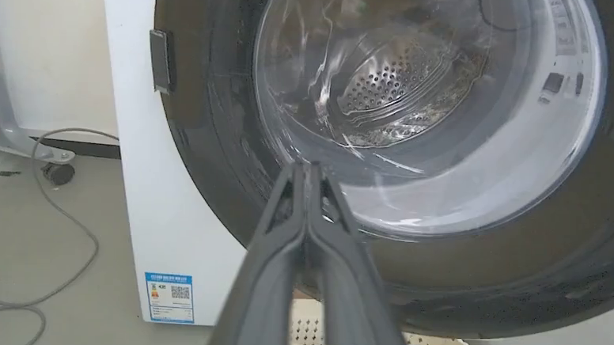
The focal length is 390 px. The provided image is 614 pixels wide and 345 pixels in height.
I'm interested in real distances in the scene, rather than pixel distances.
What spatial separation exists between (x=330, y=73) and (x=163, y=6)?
200mm

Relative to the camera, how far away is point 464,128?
489 mm

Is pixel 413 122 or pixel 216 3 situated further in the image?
pixel 413 122

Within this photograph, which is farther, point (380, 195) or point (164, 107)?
point (380, 195)

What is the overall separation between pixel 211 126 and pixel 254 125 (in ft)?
0.159

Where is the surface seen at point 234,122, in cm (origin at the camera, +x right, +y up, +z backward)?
(-8.1, 5.6, -43.3)

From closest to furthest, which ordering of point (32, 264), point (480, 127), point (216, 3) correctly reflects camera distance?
point (216, 3)
point (480, 127)
point (32, 264)

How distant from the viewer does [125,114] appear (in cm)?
44.9

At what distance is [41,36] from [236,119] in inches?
31.50

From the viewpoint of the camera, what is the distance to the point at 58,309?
691 mm

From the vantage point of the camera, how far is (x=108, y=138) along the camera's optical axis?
1.067 metres

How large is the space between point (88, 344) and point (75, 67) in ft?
2.210

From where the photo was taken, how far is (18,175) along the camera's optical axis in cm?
100.7

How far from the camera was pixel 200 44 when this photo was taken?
1.252 feet

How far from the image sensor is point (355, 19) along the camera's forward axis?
43.2 cm

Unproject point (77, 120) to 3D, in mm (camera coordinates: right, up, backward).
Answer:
(-619, 139, -1048)

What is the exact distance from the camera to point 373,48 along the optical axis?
0.455m

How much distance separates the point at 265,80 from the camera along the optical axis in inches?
17.36

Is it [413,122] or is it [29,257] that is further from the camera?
[29,257]

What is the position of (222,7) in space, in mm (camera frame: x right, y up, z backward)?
(-81, 159, -368)

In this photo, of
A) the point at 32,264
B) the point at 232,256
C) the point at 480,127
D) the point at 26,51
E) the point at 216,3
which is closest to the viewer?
the point at 216,3

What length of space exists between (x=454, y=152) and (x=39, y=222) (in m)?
0.880

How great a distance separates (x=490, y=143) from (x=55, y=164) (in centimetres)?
101.3
